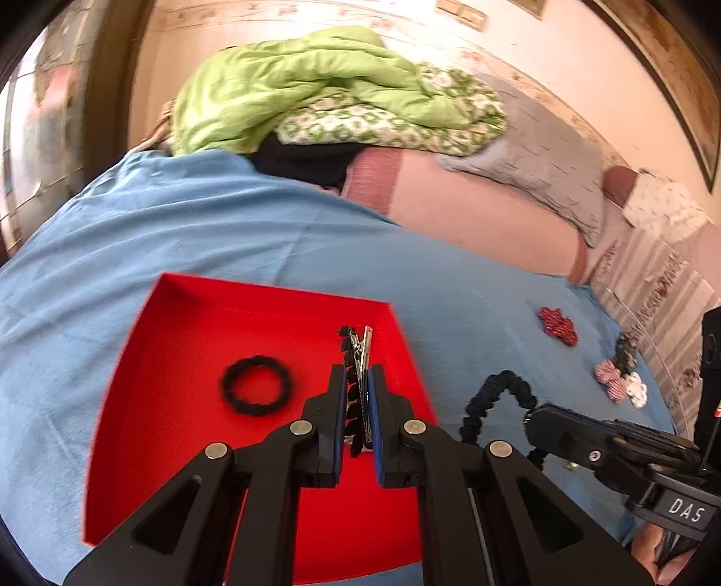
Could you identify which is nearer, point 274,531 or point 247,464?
point 274,531

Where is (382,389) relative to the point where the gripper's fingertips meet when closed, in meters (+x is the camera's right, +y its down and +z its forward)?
(0.009, -0.002, -0.031)

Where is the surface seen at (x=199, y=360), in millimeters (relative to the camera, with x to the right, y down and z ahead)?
(-132, 49, 199)

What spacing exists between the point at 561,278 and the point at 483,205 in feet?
1.233

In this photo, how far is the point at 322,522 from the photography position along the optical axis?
0.449ft

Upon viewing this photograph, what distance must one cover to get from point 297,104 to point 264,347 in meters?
0.585

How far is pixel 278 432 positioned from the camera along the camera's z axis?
0.077m

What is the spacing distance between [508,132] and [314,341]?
700 millimetres

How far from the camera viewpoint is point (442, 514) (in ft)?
0.153

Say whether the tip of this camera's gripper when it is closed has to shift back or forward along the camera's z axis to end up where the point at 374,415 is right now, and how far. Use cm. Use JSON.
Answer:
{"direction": "back", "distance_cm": 4.5}

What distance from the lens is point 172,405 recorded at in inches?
6.31

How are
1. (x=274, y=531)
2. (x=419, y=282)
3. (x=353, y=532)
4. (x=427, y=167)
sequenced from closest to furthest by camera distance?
(x=274, y=531)
(x=353, y=532)
(x=419, y=282)
(x=427, y=167)

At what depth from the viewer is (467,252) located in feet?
2.008

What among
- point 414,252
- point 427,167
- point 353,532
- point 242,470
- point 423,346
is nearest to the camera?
point 242,470

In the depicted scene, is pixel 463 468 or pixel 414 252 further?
pixel 414 252

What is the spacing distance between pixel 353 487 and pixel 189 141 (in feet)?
2.242

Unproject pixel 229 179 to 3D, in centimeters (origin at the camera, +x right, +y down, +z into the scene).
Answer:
(-23.7, -22.4, 43.5)

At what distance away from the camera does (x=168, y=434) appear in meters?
0.143

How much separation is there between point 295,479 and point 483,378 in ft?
0.935

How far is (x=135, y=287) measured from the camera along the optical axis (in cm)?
22.1

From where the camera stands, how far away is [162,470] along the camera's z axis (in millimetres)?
122

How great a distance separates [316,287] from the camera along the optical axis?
0.331 metres

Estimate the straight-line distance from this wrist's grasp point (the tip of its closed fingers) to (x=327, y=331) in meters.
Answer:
0.148

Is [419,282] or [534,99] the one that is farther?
[534,99]

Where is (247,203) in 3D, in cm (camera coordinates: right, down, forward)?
(-18.6, -16.5, 41.8)

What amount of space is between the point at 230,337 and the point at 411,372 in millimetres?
163

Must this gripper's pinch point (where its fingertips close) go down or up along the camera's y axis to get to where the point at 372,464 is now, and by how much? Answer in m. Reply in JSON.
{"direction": "down", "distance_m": 0.087}
